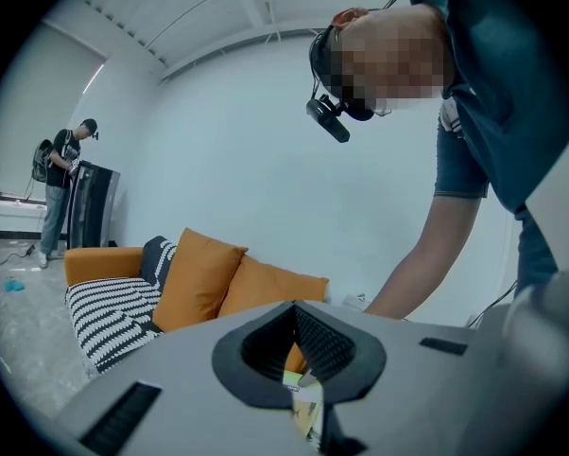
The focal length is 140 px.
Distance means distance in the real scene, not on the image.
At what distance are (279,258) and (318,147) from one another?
0.545 metres

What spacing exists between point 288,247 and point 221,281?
30.3cm

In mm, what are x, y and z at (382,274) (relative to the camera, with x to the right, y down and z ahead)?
(396, 191, 494)

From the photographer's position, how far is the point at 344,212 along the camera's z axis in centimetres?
55.5

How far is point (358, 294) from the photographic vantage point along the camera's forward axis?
1.692ft

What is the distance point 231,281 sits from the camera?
514 millimetres

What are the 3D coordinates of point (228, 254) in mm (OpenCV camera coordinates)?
(-216, 100, 524)

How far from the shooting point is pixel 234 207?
707mm

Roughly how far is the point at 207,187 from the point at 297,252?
635mm

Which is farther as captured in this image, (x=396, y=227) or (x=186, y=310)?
(x=396, y=227)

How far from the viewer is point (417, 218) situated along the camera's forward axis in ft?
1.531

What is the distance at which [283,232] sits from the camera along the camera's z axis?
625 mm

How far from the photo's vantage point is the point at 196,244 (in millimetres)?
561

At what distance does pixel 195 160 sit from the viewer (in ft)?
2.690

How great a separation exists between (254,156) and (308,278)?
2.110 feet

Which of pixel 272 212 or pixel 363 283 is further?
pixel 272 212

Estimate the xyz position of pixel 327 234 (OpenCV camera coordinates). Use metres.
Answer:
(0.176, 0.025, 0.569)

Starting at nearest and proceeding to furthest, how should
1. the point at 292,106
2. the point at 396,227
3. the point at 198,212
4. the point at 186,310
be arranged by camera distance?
the point at 186,310, the point at 396,227, the point at 292,106, the point at 198,212

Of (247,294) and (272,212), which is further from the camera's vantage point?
(272,212)

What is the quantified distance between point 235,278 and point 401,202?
0.736m

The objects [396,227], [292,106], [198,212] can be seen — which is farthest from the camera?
[198,212]

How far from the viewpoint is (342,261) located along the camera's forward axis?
1.785ft

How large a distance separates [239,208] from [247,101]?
0.725 m
